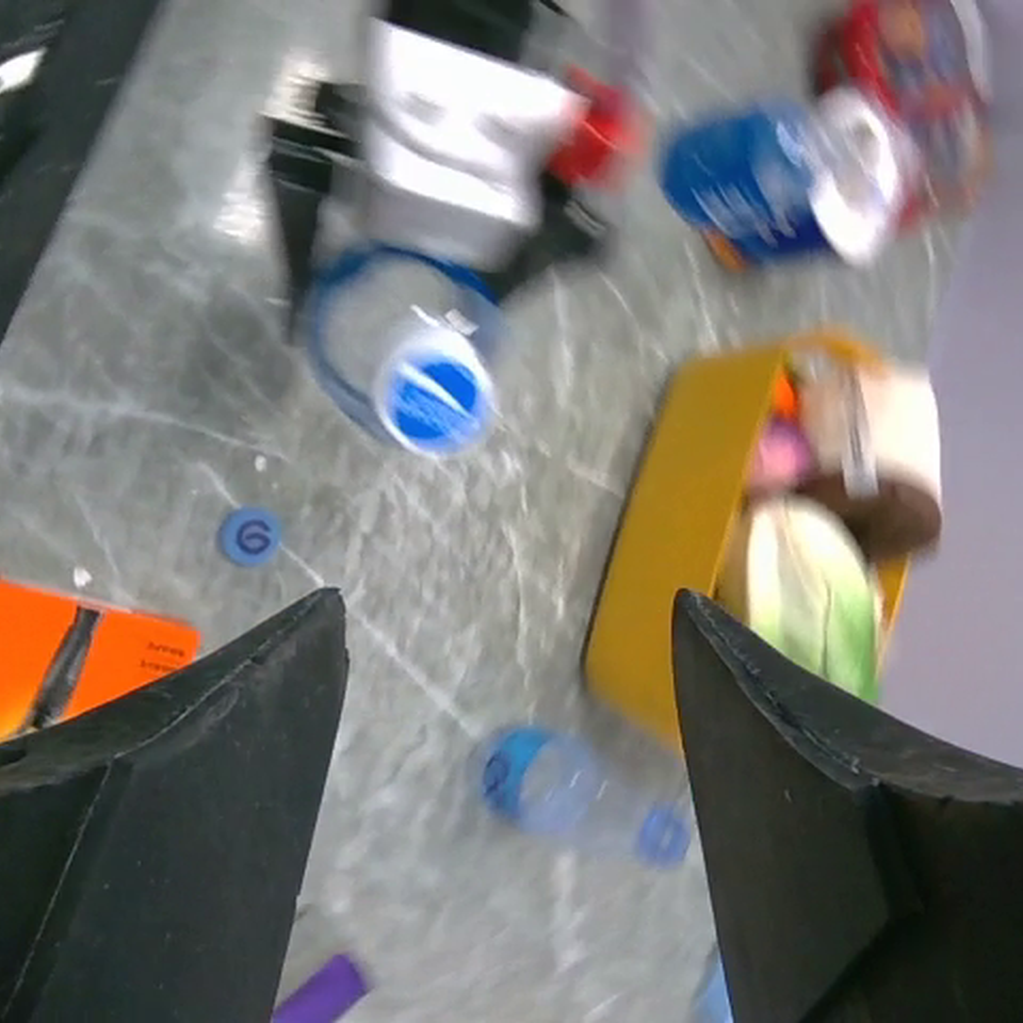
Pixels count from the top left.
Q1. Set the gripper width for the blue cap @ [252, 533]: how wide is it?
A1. 1.2 inches

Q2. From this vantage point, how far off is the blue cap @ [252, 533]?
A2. 18.3 inches

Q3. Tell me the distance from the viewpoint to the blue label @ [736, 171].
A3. 17.4 inches

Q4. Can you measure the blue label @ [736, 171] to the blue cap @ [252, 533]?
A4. 12.9 inches

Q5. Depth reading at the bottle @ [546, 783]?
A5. 20.1 inches

